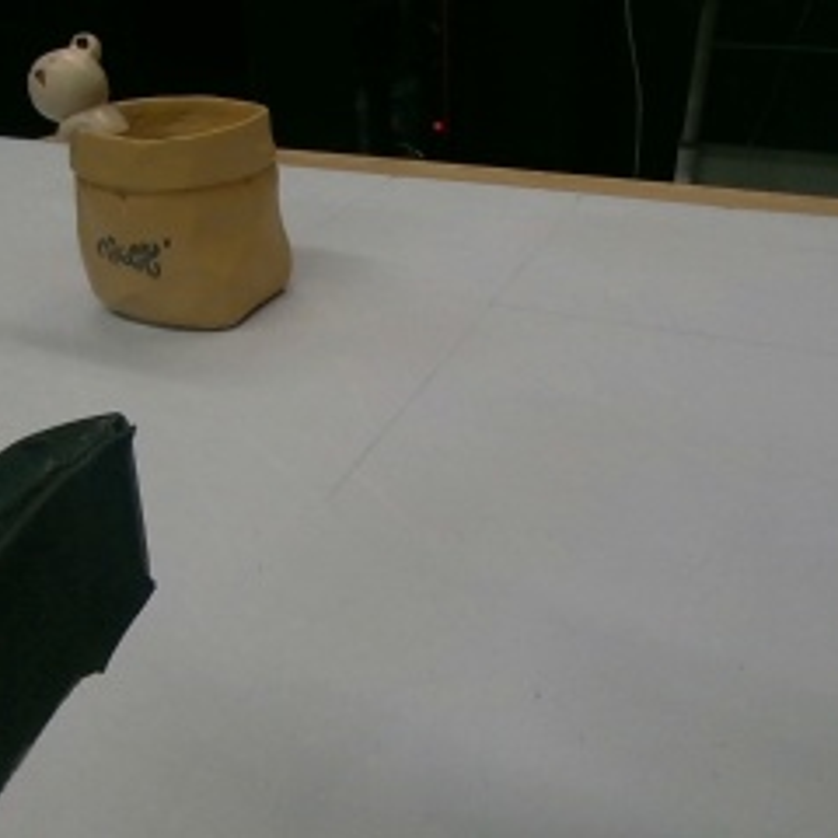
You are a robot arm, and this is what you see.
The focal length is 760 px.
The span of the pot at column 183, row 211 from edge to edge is 8 cm.
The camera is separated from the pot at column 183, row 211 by 28 cm.
